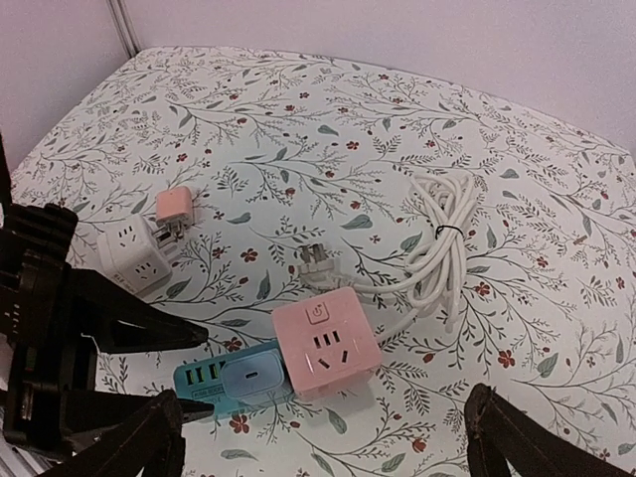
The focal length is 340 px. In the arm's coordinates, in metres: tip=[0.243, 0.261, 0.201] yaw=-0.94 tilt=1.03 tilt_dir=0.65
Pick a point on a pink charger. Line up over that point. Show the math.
Pink charger: pixel (332, 353)
Where the gripper would land: (333, 428)
Offset right in the image: about 0.003 m
Offset up in the image: about 0.045 m
Image right, in the arm's axes = (cos(yaw), sin(yaw)) = (cos(-0.94), sin(-0.94)) = (0.590, -0.808)
Image up, in the arm's axes = (-sin(yaw), cos(yaw)) = (0.808, 0.590)
Move = offset right * image right + offset up * image up = 0.003 * (0.590, -0.808) + 0.045 * (0.808, 0.590) = (0.038, 0.024) m
Goal = tip + move = (0.243, 0.261) + (0.038, 0.024) = (0.281, 0.285) m
Distance to move = sqrt(0.038^2 + 0.024^2) = 0.045 m
Lined up before moving (within 0.02 m)? 0.045 >= 0.02, so no
